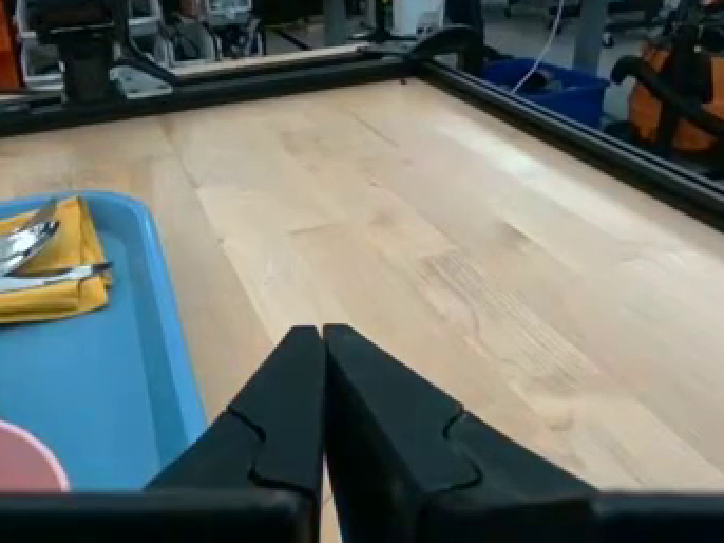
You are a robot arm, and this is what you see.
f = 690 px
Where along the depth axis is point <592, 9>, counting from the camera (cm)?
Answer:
Depth: 307 cm.
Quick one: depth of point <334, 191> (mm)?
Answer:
Roughly 519 mm from the viewpoint.
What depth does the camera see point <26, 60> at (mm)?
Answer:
Its depth is about 2050 mm.
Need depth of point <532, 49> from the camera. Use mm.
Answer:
Maybe 3486 mm.
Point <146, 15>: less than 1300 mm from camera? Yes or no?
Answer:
No
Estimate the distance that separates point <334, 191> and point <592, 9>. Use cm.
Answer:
Just about 294 cm.
